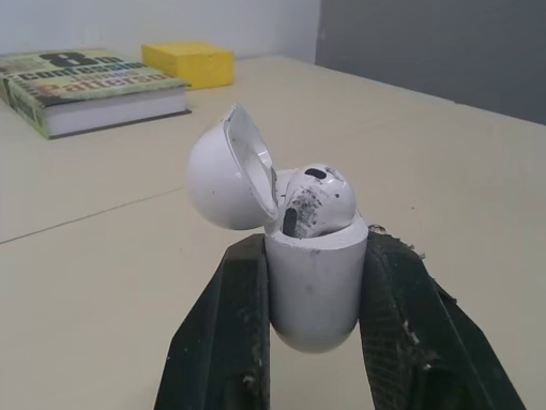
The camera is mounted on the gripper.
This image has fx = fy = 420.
The distance of the case lid at (228, 170) from the surface at (303, 340) is about 36 millimetres.
The picture puts the case lid at (228, 170) at a depth of 71 millimetres.
Measured from the camera, the surface at (70, 73) sits behind the white earbud case at (311, 275) by 419 millimetres.
